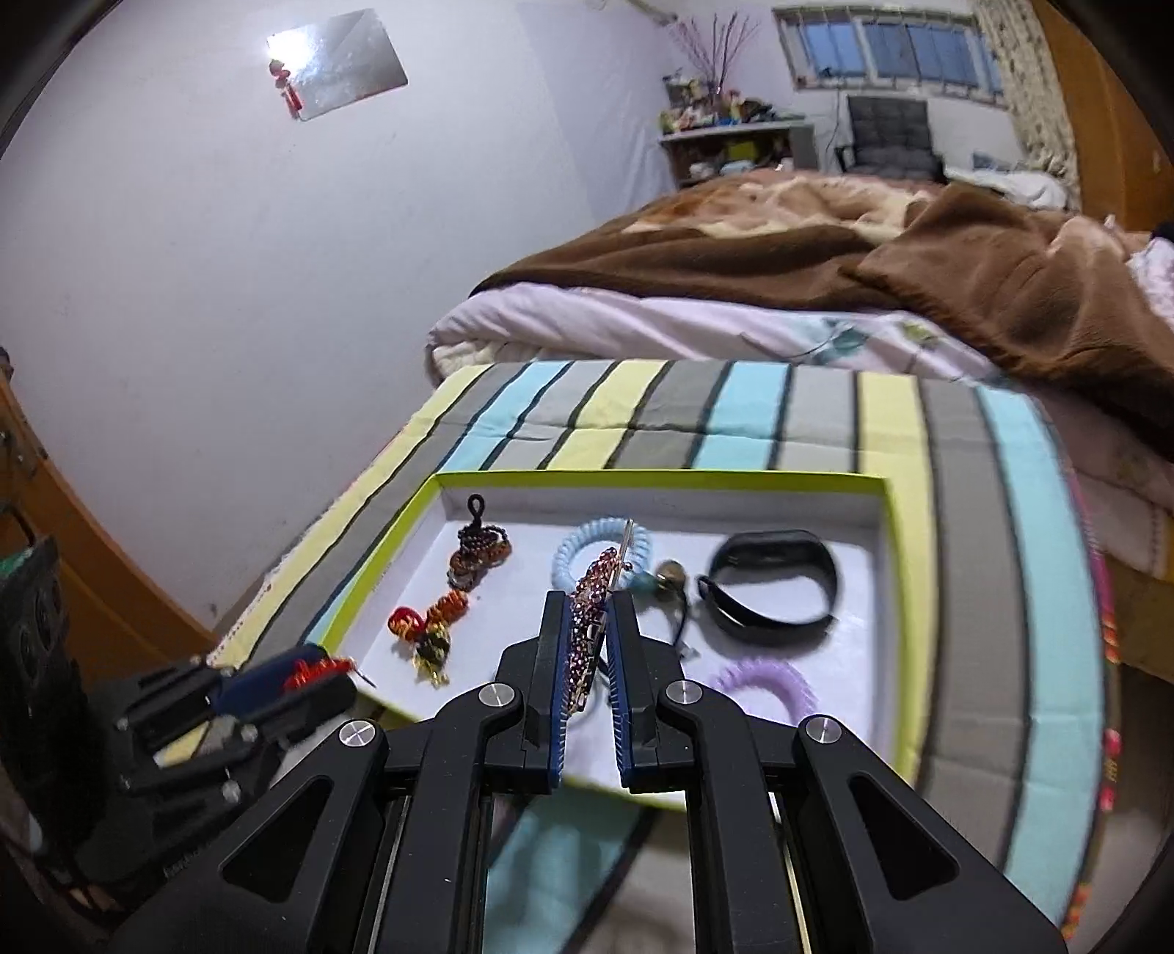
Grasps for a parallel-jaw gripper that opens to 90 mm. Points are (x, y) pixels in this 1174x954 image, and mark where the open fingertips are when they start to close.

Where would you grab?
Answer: [[421, 593], [453, 692]]

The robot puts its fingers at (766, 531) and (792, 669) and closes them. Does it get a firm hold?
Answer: Yes

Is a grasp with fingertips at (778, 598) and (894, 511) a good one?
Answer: No

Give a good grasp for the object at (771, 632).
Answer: [[696, 639], [839, 547]]

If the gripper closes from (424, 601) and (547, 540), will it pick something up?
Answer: No

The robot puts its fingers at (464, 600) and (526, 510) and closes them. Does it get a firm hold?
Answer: No

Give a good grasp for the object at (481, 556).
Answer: [[441, 580], [518, 524]]

